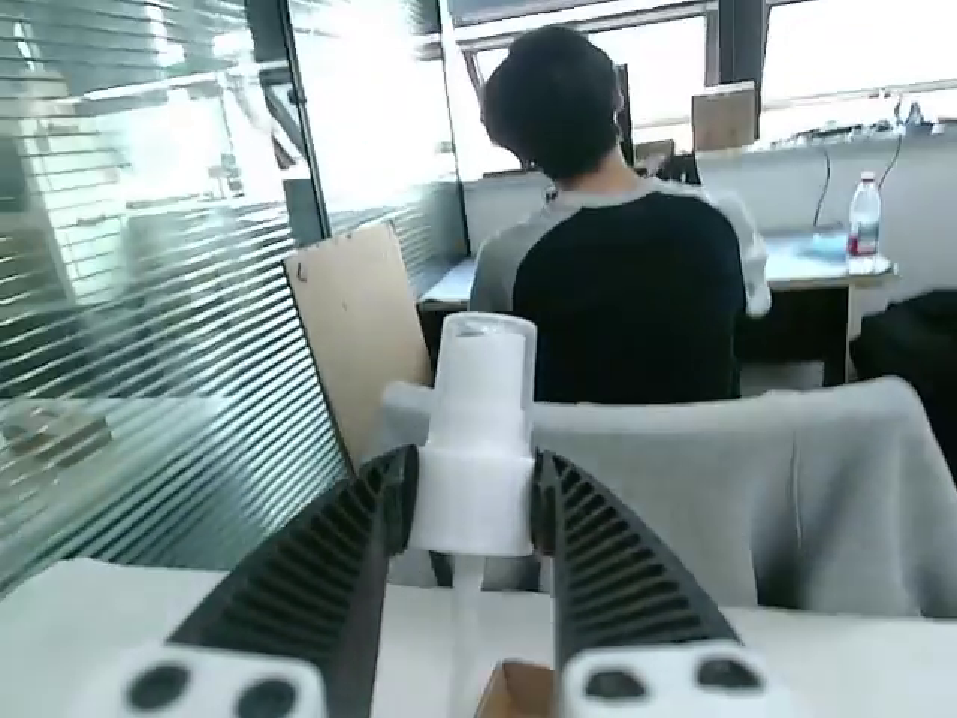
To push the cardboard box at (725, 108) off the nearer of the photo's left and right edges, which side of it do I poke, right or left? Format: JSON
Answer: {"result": "left"}
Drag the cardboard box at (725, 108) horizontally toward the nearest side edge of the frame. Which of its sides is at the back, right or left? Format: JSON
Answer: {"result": "left"}
